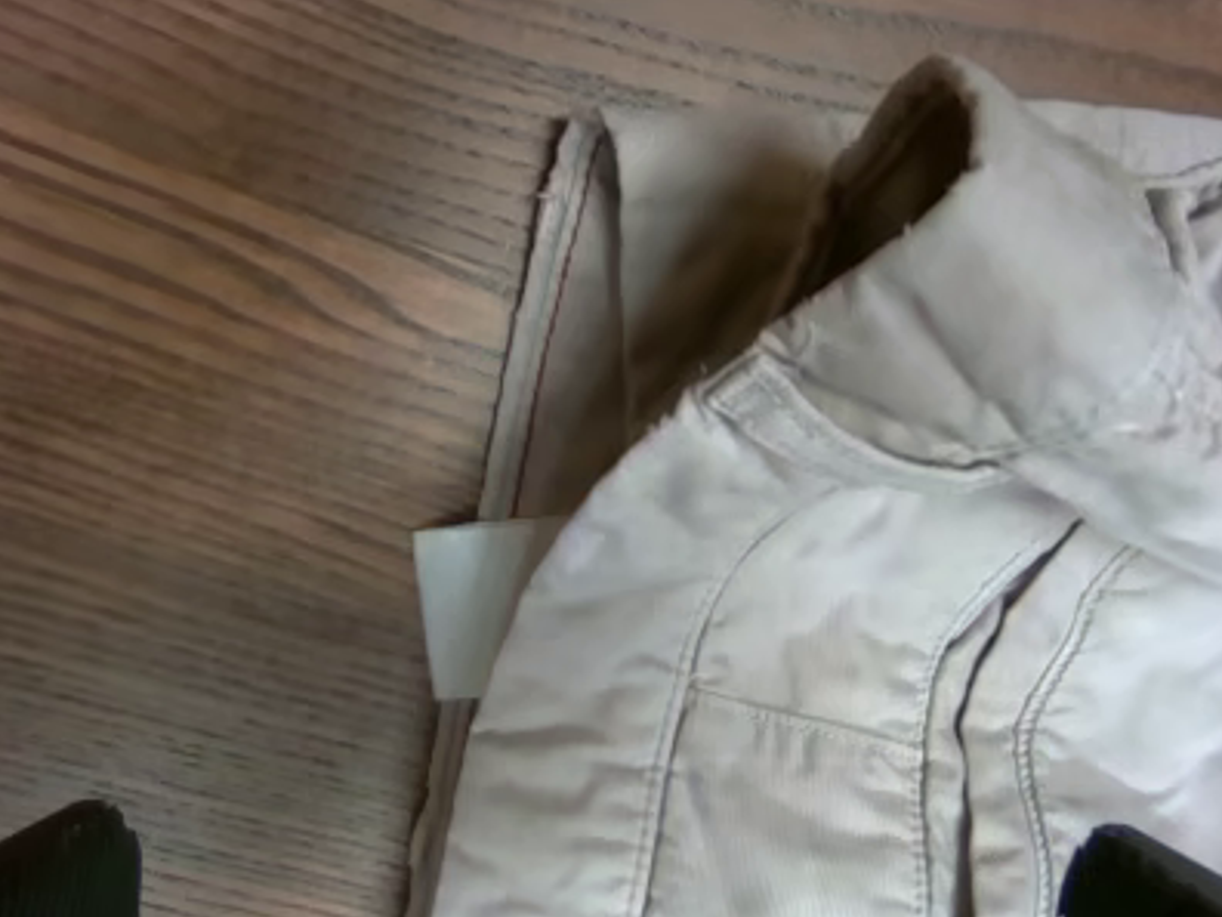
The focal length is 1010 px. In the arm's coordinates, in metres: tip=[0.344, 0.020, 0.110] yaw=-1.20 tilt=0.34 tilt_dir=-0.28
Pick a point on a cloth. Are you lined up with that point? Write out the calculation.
Cloth: at (945, 674)
Going straight down, the gripper lands at: (483, 564)
Gap right in the picture ≈ 0.103 m
Gap up in the picture ≈ -0.028 m
Picture right, in the arm's axes = (cos(yaw), sin(yaw)) = (cos(-1.20), sin(-1.20)) = (0.362, -0.932)
Picture up, in the arm's axes = (-sin(yaw), cos(yaw)) = (0.932, 0.362)
Move = gap right × picture right + gap up × picture up = 0.103 × (0.362, -0.932) + (-0.028) × (0.932, 0.362) = (0.011, -0.106) m
Target = tip + move = (0.344, 0.020) + (0.011, -0.106) = (0.355, -0.086) m
Distance to move = √(0.011² + (-0.106)²) = 0.107 m
Lined up (within 0.02 m)? 0.107 ≥ 0.02, so no
